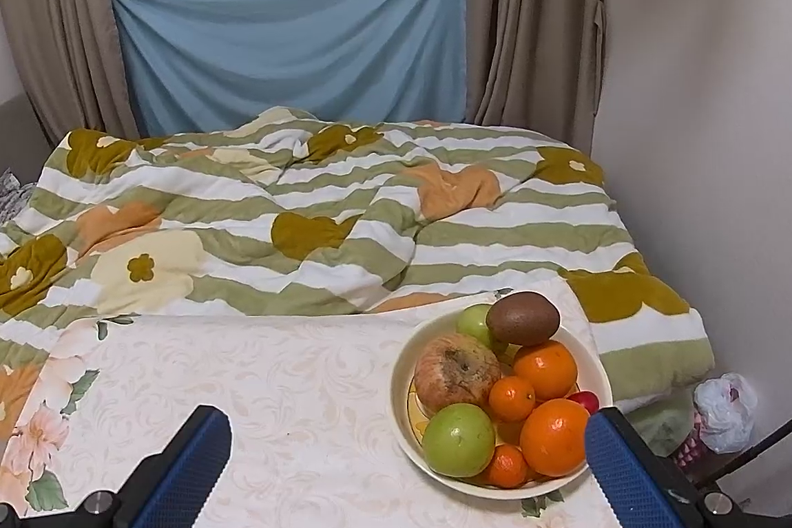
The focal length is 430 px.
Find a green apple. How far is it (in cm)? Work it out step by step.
Pixel: (458, 440)
Edges: (439, 474), (480, 407)
Size in pixels = √((480 − 439)² + (474 − 407)²) = 79 px
Physical size ≈ 5.6 cm
Depth = focal length × physical size / size in pixels = 430 × 5.6 / 79 = 30.5 cm
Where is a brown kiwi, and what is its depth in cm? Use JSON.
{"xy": [521, 318], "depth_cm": 33.9}
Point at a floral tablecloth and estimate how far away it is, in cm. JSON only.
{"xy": [335, 511], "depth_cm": 30.4}
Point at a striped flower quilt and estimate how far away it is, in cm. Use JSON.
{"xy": [299, 229], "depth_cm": 81.6}
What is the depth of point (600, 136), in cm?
121.1
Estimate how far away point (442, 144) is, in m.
1.15
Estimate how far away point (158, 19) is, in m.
1.13
